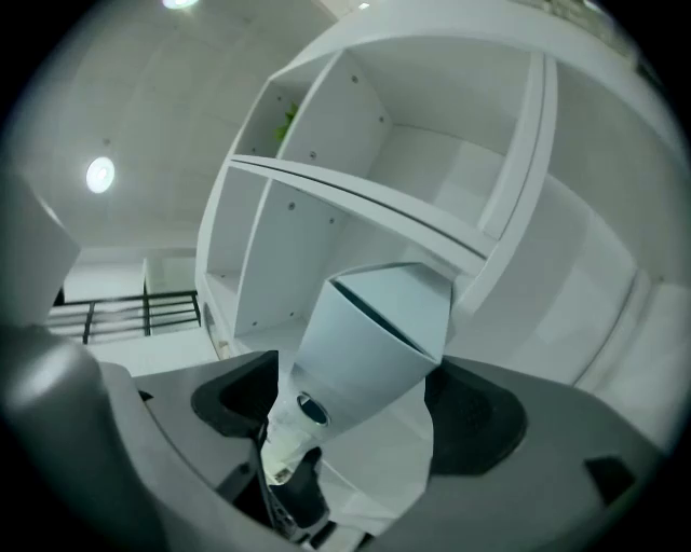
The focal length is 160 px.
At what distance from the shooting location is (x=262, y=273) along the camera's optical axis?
0.332 meters

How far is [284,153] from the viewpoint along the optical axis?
22.2cm

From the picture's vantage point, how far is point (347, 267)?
0.442m

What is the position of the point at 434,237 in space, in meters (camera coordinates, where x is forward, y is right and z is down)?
(0.120, 0.070, -0.031)

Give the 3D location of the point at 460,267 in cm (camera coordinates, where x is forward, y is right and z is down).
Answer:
(11.2, 8.8, -0.6)

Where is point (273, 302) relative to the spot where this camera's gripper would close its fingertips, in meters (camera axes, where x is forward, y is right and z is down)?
(0.300, -0.187, 0.017)

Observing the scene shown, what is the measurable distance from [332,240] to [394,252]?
17.5 centimetres

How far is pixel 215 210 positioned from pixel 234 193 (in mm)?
84

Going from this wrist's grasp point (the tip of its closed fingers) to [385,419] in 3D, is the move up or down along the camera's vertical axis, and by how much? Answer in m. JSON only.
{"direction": "down", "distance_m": 0.377}

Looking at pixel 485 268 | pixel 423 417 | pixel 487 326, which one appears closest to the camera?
pixel 485 268

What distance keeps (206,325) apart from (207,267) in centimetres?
23.3

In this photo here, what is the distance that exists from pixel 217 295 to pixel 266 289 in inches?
9.30

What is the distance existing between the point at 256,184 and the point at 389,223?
0.532m

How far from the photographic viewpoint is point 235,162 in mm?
331

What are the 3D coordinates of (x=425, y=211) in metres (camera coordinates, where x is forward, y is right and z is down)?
(0.122, 0.065, -0.053)

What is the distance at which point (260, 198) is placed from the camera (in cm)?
49.9

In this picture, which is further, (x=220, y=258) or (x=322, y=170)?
(x=220, y=258)

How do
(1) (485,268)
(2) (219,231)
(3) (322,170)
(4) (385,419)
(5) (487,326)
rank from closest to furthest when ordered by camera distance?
(1) (485,268)
(3) (322,170)
(5) (487,326)
(4) (385,419)
(2) (219,231)

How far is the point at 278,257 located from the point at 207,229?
1679mm

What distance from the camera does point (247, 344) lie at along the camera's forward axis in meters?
0.362

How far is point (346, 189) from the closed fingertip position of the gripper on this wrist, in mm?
157

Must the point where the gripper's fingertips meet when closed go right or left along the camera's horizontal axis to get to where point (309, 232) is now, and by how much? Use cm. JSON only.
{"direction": "left", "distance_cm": 8.1}

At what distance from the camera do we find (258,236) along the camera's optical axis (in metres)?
0.278

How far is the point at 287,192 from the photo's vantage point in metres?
0.271

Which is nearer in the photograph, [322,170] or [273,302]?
[322,170]

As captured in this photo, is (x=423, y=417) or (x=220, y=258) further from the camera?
(x=220, y=258)

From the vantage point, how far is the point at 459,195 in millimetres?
282
